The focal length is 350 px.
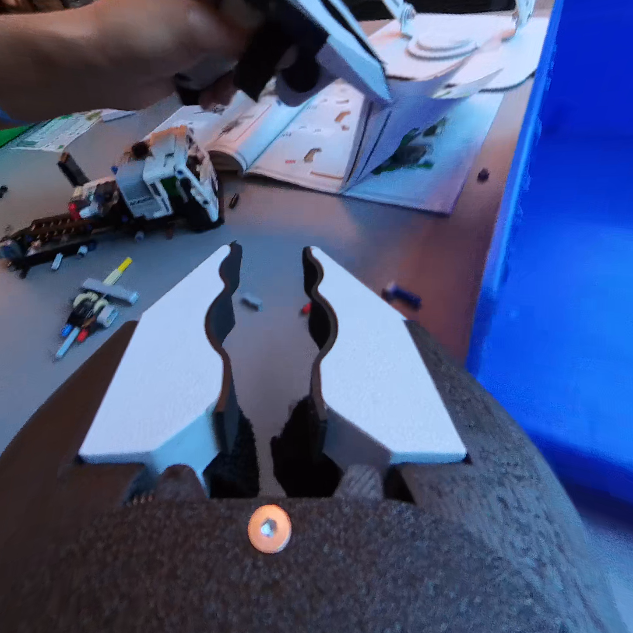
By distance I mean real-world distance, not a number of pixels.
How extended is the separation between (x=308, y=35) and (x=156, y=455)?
0.229 metres

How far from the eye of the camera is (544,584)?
5.5 cm

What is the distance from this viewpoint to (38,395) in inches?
8.84

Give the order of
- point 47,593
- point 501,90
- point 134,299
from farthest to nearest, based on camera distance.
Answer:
1. point 501,90
2. point 134,299
3. point 47,593

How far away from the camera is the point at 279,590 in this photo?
0.047 metres

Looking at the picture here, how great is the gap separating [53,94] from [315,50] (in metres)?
0.187

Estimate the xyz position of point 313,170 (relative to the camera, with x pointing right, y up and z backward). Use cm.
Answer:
(-0.5, 13.6, -31.7)

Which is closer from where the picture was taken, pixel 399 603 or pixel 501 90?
pixel 399 603

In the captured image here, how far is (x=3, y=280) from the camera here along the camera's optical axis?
11.61 inches

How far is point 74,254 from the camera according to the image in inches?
11.88

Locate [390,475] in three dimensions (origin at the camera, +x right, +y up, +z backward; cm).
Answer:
(1.3, -2.8, -6.8)

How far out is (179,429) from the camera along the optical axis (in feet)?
0.218

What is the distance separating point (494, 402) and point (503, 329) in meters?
0.151

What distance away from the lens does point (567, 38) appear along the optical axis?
0.839 feet

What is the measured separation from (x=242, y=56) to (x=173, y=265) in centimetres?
15.9

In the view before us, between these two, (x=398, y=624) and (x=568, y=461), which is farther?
(x=568, y=461)

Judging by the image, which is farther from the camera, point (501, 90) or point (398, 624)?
point (501, 90)

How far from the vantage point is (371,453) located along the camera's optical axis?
0.069 meters

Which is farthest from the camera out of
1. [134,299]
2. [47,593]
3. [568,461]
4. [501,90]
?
[501,90]

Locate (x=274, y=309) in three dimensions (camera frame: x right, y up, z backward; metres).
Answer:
(-0.030, 0.006, -0.242)

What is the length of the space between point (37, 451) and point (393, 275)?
0.716 ft

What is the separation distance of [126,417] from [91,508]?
0.055 feet

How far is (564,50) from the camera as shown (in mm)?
262
